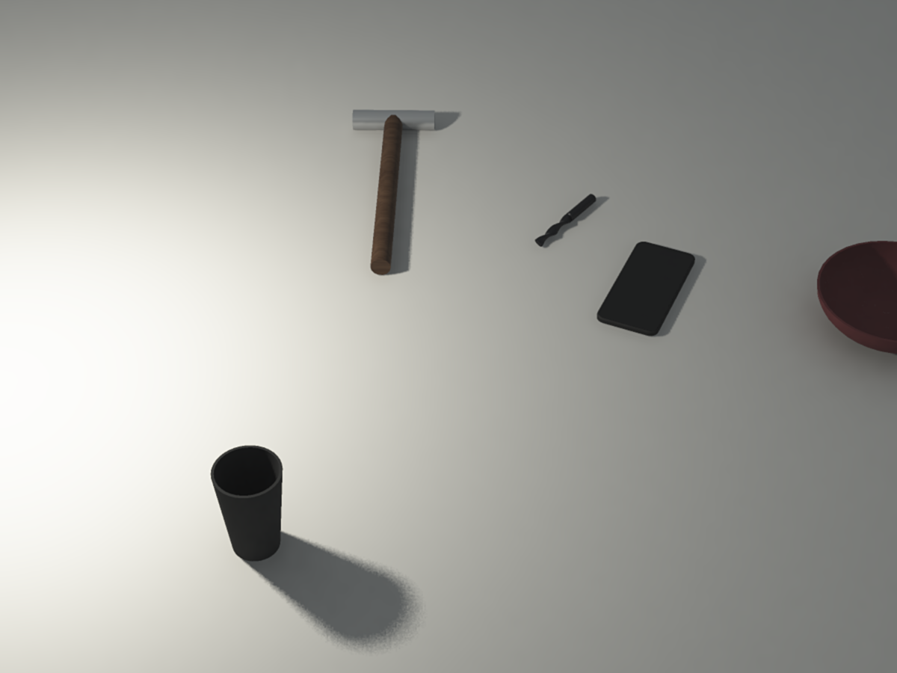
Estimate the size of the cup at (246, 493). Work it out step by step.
True size ≈ 12.0 cm
Opposite edges: (246, 445), (246, 560)
Size in pixels = 560 - 445 = 115 px
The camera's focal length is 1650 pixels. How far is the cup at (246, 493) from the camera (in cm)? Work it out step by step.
Depth = focal length * true size / size in pixels = 1650 * 12.0 / 115 = 172.2 cm
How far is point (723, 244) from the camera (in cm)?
204.8
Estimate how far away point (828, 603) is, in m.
1.636
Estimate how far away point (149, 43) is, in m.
2.399
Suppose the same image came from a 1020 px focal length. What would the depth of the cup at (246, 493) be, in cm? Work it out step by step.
Depth = focal length * true size / size in pixels = 1020 * 12.0 / 115 = 106.4 cm
